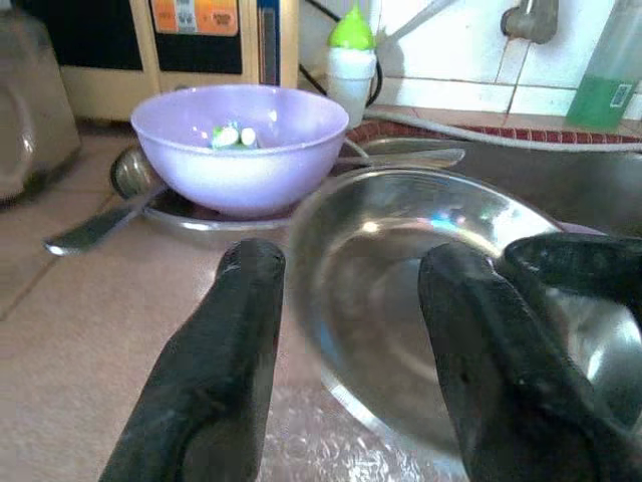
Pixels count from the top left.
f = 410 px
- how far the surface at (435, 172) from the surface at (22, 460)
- My estimate is 22.1 centimetres.
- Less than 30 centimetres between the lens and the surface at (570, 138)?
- nope
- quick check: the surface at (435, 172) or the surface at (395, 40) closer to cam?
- The surface at (435, 172), by the look of it.
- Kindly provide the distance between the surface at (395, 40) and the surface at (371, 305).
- The distance is about 39.9 centimetres.
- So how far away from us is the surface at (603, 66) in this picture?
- Around 46.3 centimetres.
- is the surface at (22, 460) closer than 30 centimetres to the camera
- yep
